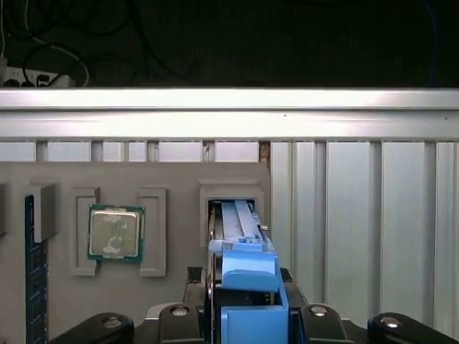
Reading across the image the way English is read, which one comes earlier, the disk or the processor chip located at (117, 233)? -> the processor chip
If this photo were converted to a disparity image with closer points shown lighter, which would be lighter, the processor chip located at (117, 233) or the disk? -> the disk
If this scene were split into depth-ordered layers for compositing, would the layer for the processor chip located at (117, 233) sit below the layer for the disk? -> yes
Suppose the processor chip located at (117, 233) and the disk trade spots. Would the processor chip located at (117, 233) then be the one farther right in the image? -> yes
